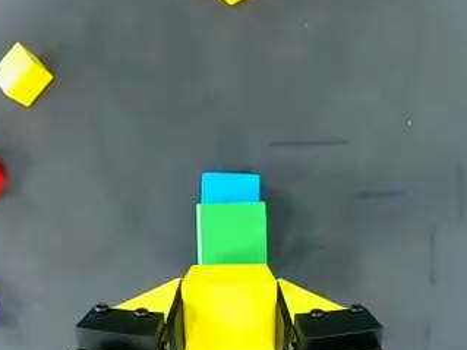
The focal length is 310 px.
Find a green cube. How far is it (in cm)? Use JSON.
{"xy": [229, 229], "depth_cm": 13.0}
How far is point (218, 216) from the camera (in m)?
0.130
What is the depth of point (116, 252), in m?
0.182
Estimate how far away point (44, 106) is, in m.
0.190
